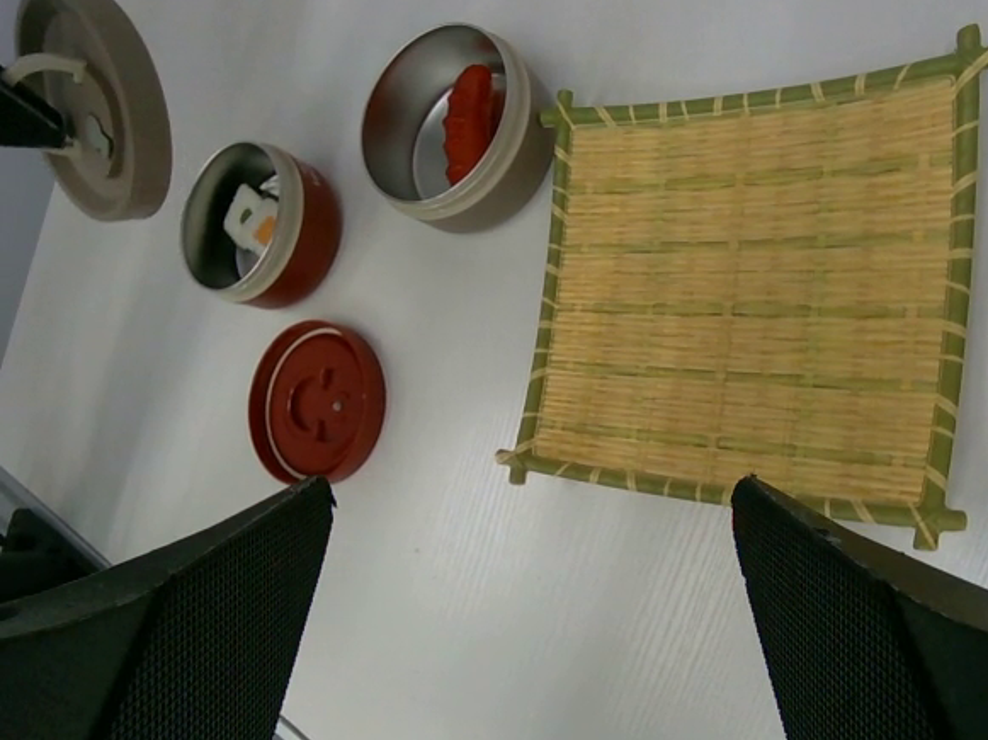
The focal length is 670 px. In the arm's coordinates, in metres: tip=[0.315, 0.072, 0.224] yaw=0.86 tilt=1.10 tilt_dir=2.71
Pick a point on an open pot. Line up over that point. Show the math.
Open pot: at (403, 130)
Where the gripper would land: (724, 498)
Error right in the image ≈ -0.198 m
Error up in the image ≈ 0.240 m
Image right, in the arm's axes = (cos(yaw), sin(yaw)) = (cos(0.86), sin(0.86)) = (0.652, 0.758)
Image up, in the arm's axes = (-sin(yaw), cos(yaw)) = (-0.758, 0.652)
Move = error right × image right + error up × image up = -0.198 × (0.652, 0.758) + 0.240 × (-0.758, 0.652) = (-0.311, 0.006) m
Target = tip + move = (0.315, 0.072) + (-0.311, 0.006) = (0.004, 0.078) m
Distance to move = √((-0.311)² + 0.006²) = 0.311 m
Lined up already (within 0.02 m)? 0.311 ≥ 0.02, so no
